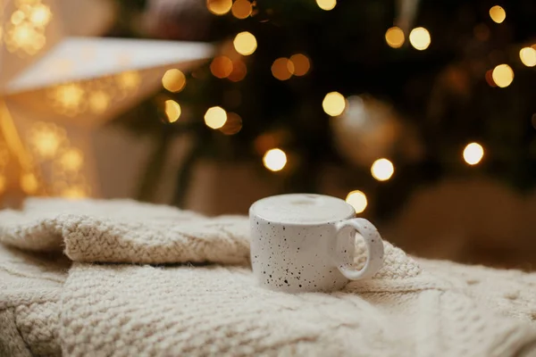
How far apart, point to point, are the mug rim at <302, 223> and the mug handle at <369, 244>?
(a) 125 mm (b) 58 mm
b
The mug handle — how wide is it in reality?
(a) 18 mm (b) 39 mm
b
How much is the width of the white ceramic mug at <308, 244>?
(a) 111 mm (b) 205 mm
a
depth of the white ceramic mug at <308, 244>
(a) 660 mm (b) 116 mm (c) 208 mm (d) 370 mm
a
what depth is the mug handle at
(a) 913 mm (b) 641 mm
b
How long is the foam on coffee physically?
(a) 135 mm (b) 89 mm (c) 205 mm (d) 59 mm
b
